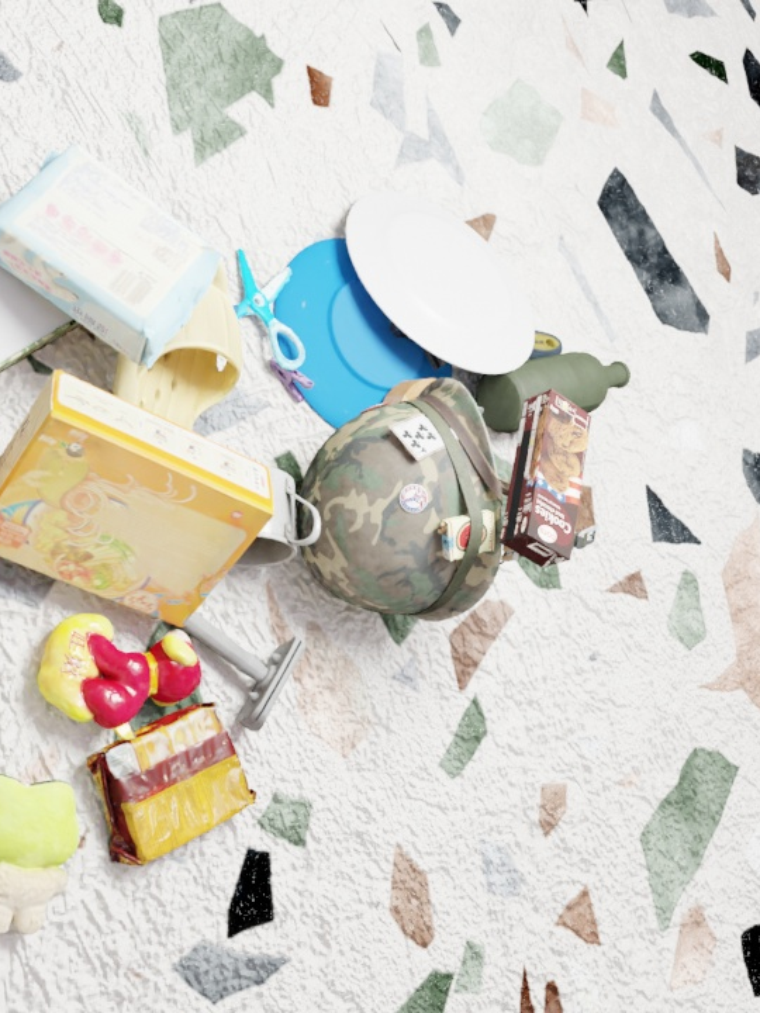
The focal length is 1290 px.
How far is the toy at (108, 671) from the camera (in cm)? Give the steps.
Opposite edges: (37, 671), (202, 671)
Actual size ≈ 13.2 cm
Size in the image = 202 - 37 = 165 px
Distance = focal length * actual size / size in the image = 1290 * 13.2 / 165 = 103.2 cm
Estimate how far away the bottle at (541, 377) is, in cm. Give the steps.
Opposite edges: (480, 406), (627, 367)
Actual size ≈ 16.5 cm
Size in the image = sqrt((627 - 480)^2 + (406 - 367)^2) = 152 px
Distance = focal length * actual size / size in the image = 1290 * 16.5 / 152 = 140.0 cm
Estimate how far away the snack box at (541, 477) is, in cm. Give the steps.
Opposite edges: (563, 395), (540, 565)
Actual size ≈ 14.5 cm
Size in the image = sqrt((563 - 540)^2 + (565 - 395)^2) = 172 px
Distance = focal length * actual size / size in the image = 1290 * 14.5 / 172 = 108.8 cm
